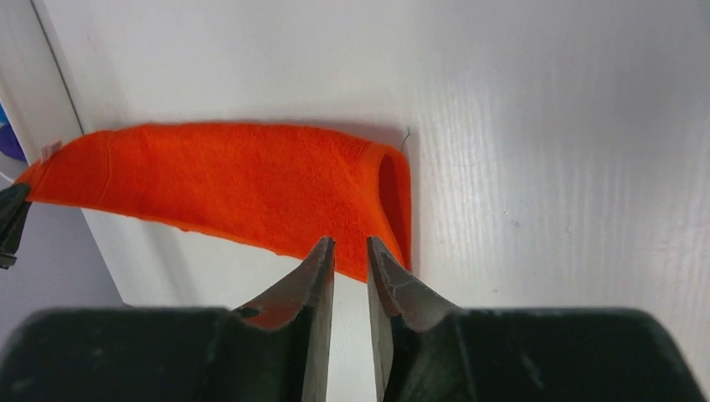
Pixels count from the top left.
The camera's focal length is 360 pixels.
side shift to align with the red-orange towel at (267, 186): 7.4 cm to the left
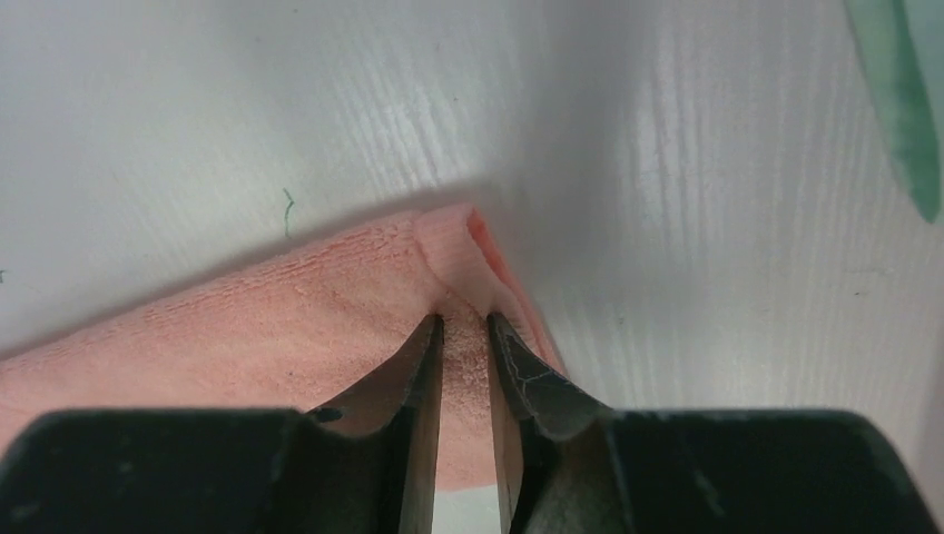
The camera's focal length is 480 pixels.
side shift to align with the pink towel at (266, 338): 7.1 cm to the left
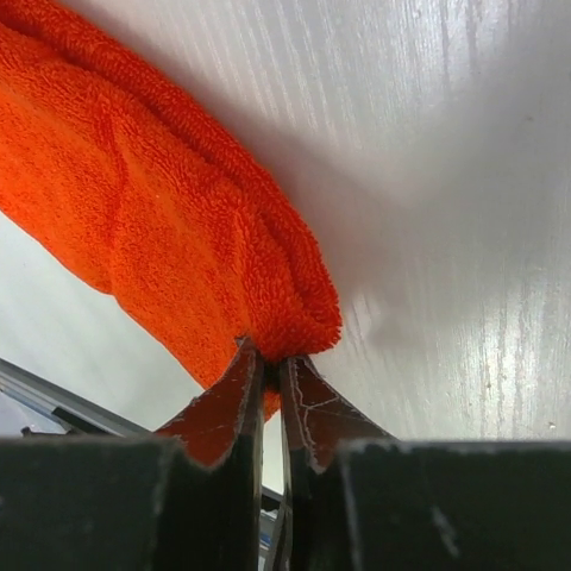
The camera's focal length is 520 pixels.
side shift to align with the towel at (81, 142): 5.9 cm to the left
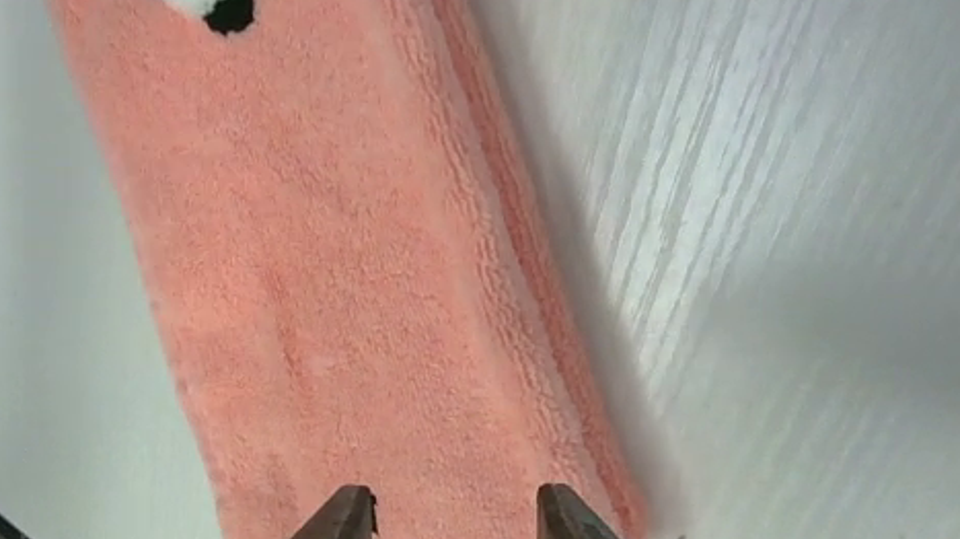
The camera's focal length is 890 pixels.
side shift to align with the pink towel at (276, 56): 4.2 cm to the left
